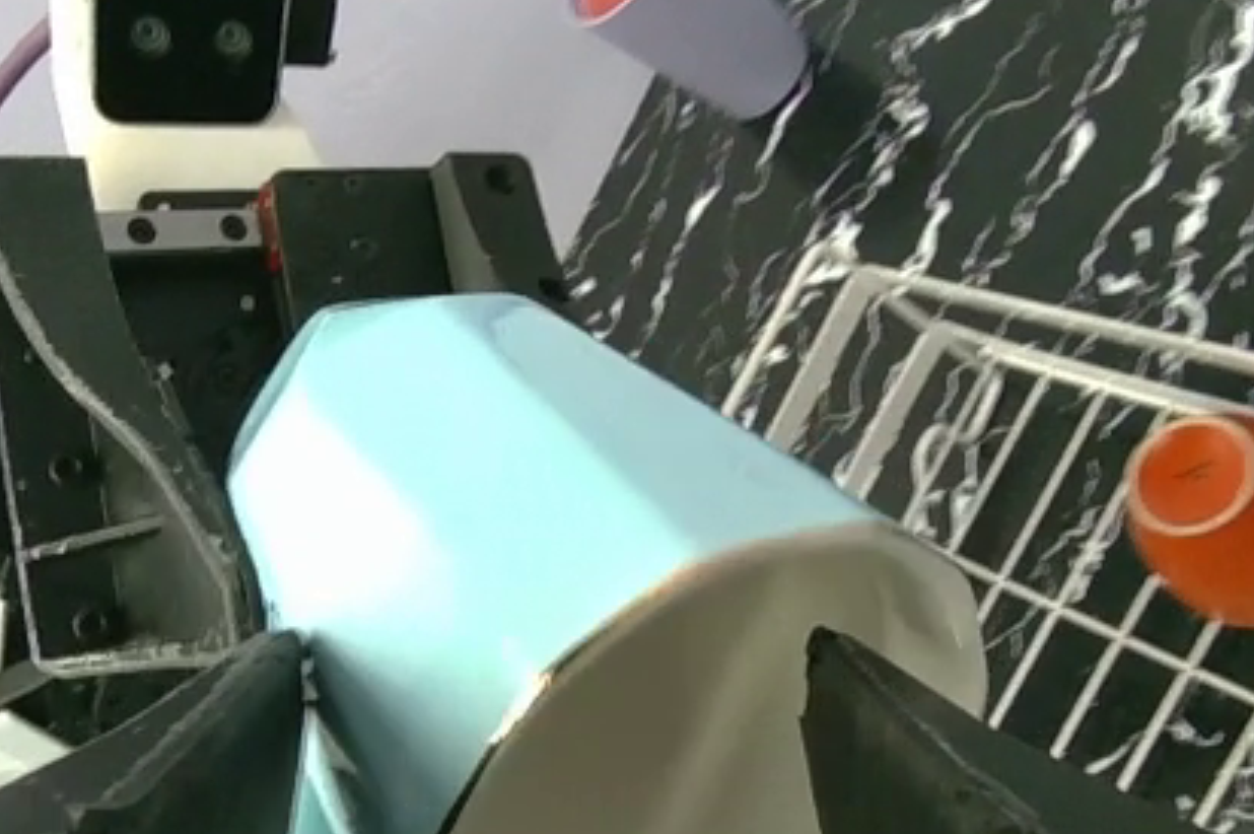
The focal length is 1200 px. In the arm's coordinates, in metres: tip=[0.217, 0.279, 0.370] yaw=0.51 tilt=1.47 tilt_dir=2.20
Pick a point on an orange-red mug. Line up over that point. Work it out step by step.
Orange-red mug: pixel (1237, 497)
Where the gripper would land: (548, 658)
Offset right in the image ≈ 0.020 m
Offset up in the image ≈ 0.116 m
Image right, in the arm's axes = (cos(yaw), sin(yaw)) = (cos(0.51), sin(0.51)) = (0.873, 0.488)
Image up, in the arm's axes = (-sin(yaw), cos(yaw)) = (-0.488, 0.873)
Move = offset right × image right + offset up × image up = 0.020 × (0.873, 0.488) + 0.116 × (-0.488, 0.873) = (-0.039, 0.111) m
Goal = tip + move = (0.217, 0.279) + (-0.039, 0.111) = (0.178, 0.390) m
Distance to move = √((-0.039)² + 0.111²) = 0.118 m
Lined up before the move (within 0.02 m)? 0.118 ≥ 0.02, so no
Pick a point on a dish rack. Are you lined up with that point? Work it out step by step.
Dish rack: pixel (981, 412)
Where the gripper would land: (548, 658)
Offset right in the image ≈ -0.090 m, after correcting for the viewing angle (in raw pixels, the point is right of the landing spot)
Offset up in the image ≈ 0.247 m
Image right, in the arm's axes = (cos(yaw), sin(yaw)) = (cos(0.51), sin(0.51)) = (0.873, 0.488)
Image up, in the arm's axes = (-sin(yaw), cos(yaw)) = (-0.488, 0.873)
Move = offset right × image right + offset up × image up = -0.090 × (0.873, 0.488) + 0.247 × (-0.488, 0.873) = (-0.199, 0.172) m
Goal = tip + move = (0.217, 0.279) + (-0.199, 0.172) = (0.018, 0.451) m
Distance to move = √((-0.199)² + 0.172²) = 0.263 m
Lined up (within 0.02 m)? 0.263 ≥ 0.02, so no
